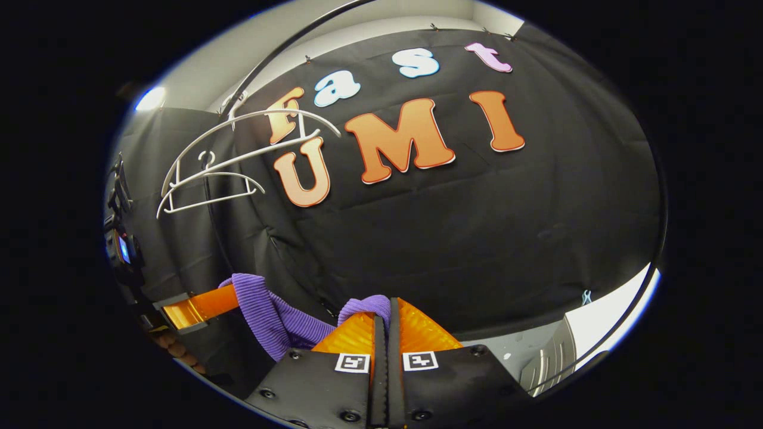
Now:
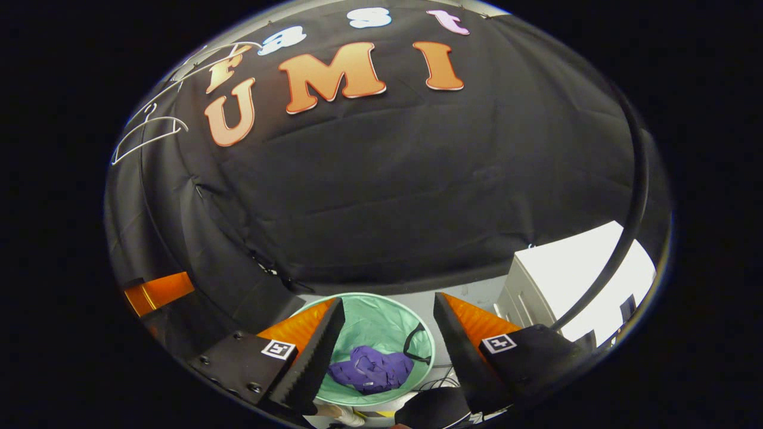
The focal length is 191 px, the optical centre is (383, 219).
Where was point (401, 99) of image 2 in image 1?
[470, 167]
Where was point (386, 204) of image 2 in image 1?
[458, 268]
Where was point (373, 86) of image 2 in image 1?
[443, 155]
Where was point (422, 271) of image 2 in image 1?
[484, 325]
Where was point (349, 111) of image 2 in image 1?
[423, 183]
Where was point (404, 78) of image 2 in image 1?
[469, 142]
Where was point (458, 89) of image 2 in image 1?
[520, 148]
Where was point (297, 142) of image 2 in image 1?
[375, 211]
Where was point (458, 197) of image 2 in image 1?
[523, 258]
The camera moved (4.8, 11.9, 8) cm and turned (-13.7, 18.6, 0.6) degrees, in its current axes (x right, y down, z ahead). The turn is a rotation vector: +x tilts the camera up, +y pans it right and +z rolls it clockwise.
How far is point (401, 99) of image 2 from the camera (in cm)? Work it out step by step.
Match in image 1: (470, 167)
Lens distortion: too large to triangulate
Depth by eye ≈ 58.3 cm
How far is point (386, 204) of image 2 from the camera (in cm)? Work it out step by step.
Match in image 1: (458, 268)
Lens distortion: too large to triangulate
Depth by eye ≈ 80.8 cm
